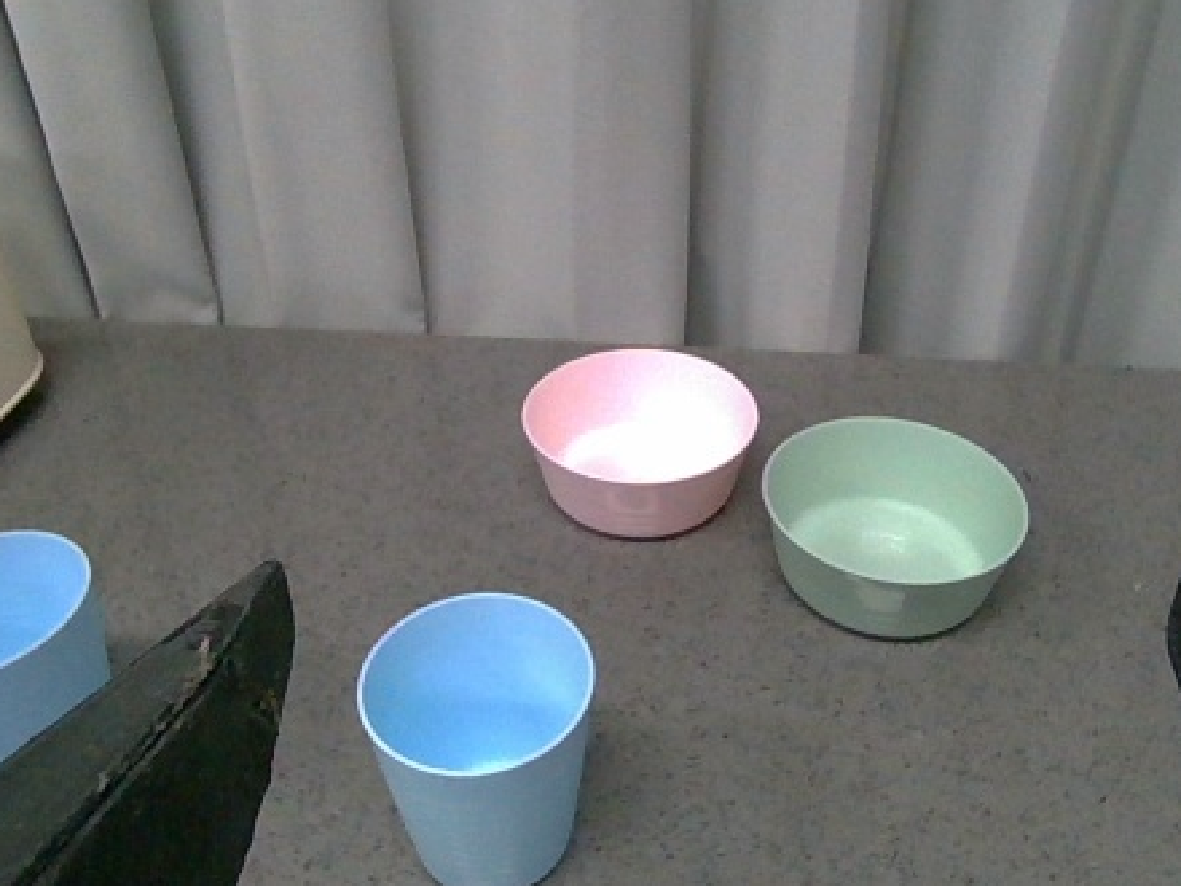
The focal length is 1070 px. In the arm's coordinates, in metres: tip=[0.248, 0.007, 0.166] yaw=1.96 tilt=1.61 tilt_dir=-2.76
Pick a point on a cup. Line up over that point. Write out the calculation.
Cup: at (479, 685)
Going straight down, the gripper lands: below the picture
Gap right in the picture ≈ -0.069 m
Gap up in the picture ≈ 0.215 m
Picture right, in the arm's axes = (cos(yaw), sin(yaw)) = (cos(1.96), sin(1.96)) = (-0.379, 0.925)
Picture up, in the arm's axes = (-sin(yaw), cos(yaw)) = (-0.925, -0.379)
Move = gap right · picture right + gap up · picture up = -0.069 · (-0.379, 0.925) + 0.215 · (-0.925, -0.379) = (-0.173, -0.145) m
New position = tip + move = (0.248, 0.007) + (-0.173, -0.145) = (0.075, -0.138) m
Length of the move = √((-0.173)² + (-0.145)²) = 0.226 m
Lined up to begin with (within 0.02 m)? 0.226 ≥ 0.02, so no
